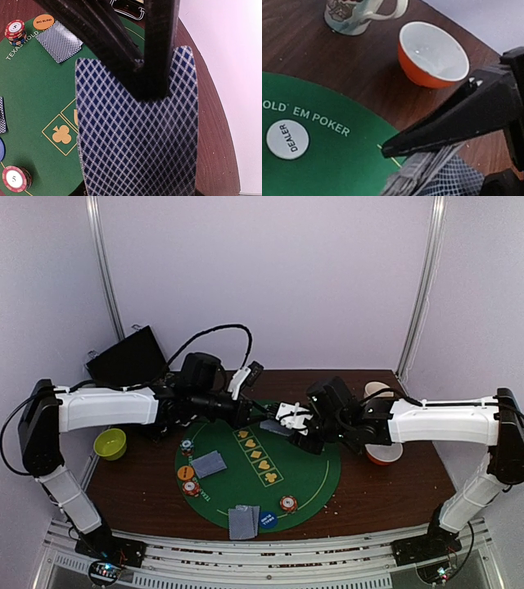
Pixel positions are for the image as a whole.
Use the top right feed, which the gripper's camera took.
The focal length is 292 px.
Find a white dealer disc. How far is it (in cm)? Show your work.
Position in the image: (287, 139)
Opposite edges: (265, 139), (309, 139)
Span in the image = 309 − 265 = 44 px
Actual span ≈ 4.8 cm
Distance = focal length × actual span ÷ span in the image = 292 × 4.8 ÷ 44 = 31.9 cm
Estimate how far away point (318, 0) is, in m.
0.47
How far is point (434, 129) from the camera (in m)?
0.14
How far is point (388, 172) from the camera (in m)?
0.34
